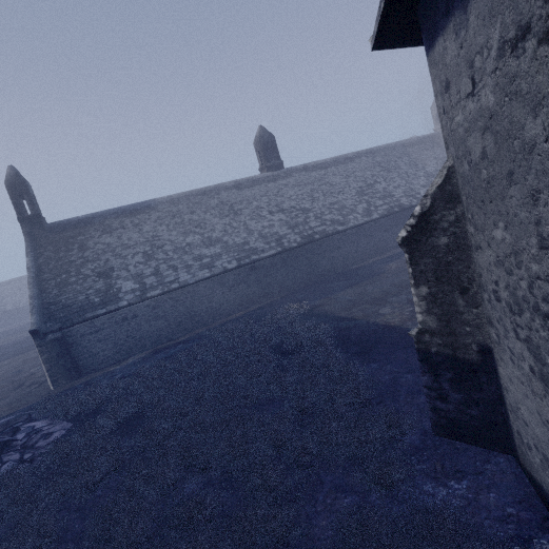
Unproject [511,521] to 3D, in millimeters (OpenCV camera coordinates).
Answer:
(3353, 3504, 4987)

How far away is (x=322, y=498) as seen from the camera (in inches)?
242

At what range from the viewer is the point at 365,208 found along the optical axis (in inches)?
1075

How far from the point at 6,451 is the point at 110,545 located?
787cm

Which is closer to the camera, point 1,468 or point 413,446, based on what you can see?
point 413,446

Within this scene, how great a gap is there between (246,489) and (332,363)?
4908 mm

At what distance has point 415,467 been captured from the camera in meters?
6.31

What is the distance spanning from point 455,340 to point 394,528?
308 cm

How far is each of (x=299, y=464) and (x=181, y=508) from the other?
2415mm

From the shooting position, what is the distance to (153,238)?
72.9ft

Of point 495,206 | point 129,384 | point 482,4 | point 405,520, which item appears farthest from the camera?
point 129,384

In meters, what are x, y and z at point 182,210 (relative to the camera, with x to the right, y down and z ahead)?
(-6.89, -4.80, 24.80)

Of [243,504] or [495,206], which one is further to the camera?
[243,504]

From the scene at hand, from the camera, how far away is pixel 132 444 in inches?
356

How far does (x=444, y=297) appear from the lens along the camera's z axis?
597 centimetres

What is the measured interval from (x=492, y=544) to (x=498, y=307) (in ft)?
9.93

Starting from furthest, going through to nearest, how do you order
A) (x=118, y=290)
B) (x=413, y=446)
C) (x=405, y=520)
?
(x=118, y=290) → (x=413, y=446) → (x=405, y=520)

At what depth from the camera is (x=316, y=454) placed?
6.84 meters

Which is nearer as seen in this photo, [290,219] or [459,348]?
[459,348]

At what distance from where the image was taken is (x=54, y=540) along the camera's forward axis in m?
6.69

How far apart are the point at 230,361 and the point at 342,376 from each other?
5.37 m

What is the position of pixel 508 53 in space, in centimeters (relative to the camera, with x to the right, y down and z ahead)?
(201, -191, 304)

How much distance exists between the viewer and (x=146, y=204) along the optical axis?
2480 cm
